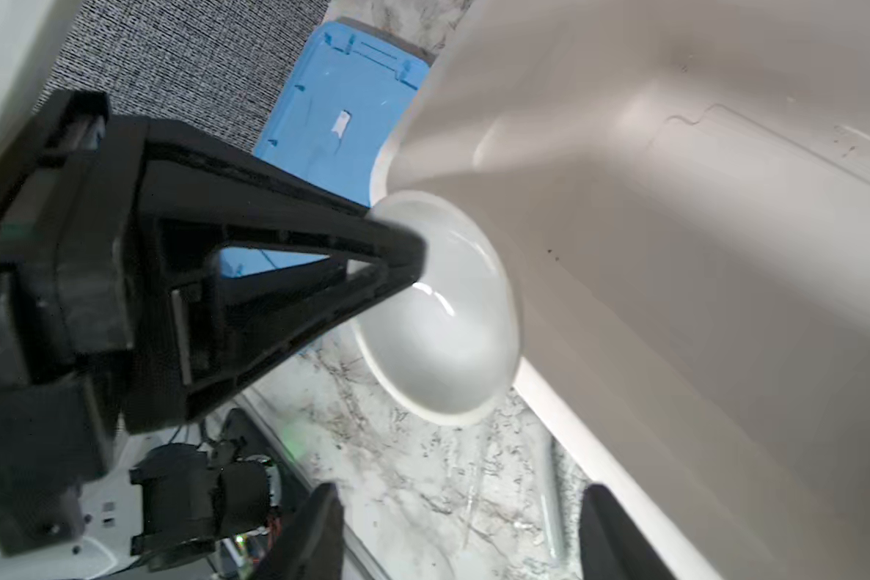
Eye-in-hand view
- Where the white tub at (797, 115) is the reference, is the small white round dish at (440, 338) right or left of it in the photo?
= left
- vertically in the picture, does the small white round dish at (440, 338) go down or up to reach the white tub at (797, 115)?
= up
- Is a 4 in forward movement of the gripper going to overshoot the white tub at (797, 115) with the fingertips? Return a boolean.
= false
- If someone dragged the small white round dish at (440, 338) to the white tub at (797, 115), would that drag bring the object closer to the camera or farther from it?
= farther
